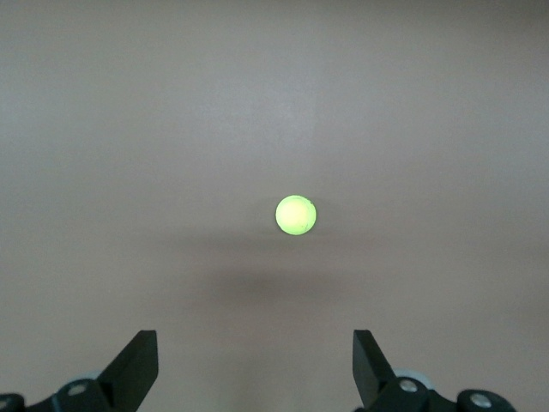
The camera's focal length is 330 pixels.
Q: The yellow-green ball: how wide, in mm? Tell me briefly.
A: Looks like 64 mm.
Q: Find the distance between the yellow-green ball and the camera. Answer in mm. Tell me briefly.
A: Looks like 531 mm.
